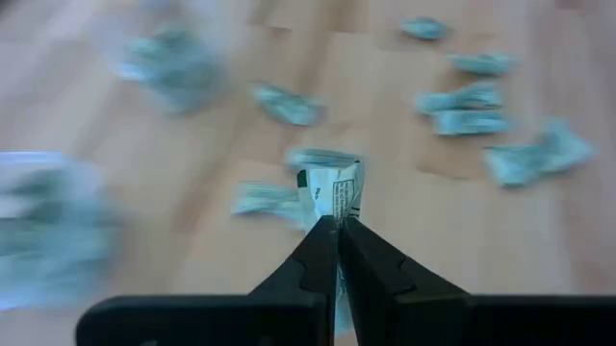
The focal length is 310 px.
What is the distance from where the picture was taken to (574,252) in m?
0.182

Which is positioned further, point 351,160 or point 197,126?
point 197,126

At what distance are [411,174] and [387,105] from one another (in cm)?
6.5

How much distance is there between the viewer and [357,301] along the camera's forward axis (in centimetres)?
8.3

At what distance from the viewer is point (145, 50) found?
0.735ft

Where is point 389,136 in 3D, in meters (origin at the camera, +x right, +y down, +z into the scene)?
(0.059, -0.029, 0.233)

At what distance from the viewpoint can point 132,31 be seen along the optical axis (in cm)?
32.2

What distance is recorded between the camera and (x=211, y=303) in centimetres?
3.5

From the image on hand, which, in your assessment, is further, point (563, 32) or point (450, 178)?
point (563, 32)

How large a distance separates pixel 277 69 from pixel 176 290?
195mm

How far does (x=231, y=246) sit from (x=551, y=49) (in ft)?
1.007

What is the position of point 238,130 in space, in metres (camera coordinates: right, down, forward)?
(-0.057, -0.036, 0.247)

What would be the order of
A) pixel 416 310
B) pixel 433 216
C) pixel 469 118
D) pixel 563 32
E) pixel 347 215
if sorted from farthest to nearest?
pixel 563 32, pixel 469 118, pixel 433 216, pixel 347 215, pixel 416 310

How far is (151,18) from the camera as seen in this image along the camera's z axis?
0.331 m

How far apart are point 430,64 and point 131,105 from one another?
261 millimetres

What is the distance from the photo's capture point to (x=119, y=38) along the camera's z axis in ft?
1.041

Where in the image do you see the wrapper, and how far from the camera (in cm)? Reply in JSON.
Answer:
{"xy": [336, 213], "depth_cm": 10.8}

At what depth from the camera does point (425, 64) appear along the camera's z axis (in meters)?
0.267
